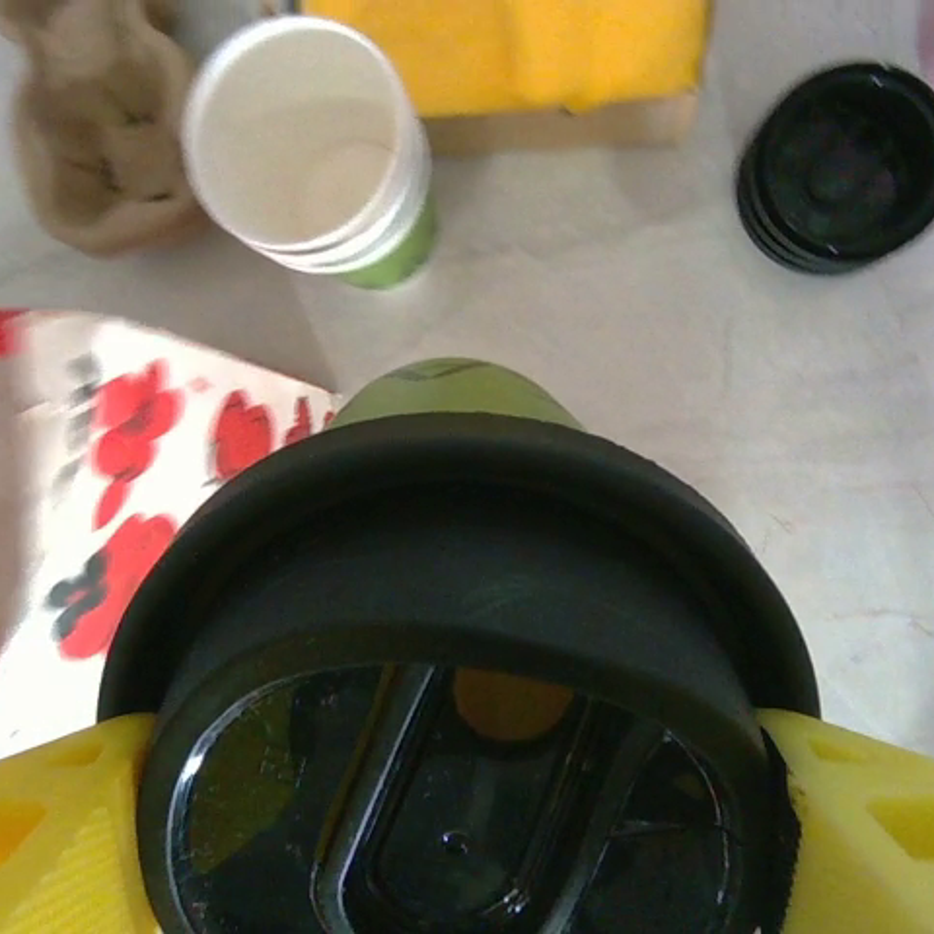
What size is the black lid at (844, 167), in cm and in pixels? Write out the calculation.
Real size ≈ 8.5 cm
Opposite edges: (780, 103), (913, 236)
Size in pixels = √((913 - 780)² + (236 - 103)²) = 188 px
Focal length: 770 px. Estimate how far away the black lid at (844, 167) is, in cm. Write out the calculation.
Distance from the camera = focal length · real size / size in pixels = 770 · 8.5 / 188 = 34.8 cm
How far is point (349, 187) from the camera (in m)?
0.368
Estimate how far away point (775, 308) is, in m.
0.394
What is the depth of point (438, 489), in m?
0.082
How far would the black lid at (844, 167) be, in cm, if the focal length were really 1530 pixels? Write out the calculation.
Distance from the camera = focal length · real size / size in pixels = 1530 · 8.5 / 188 = 69.2 cm
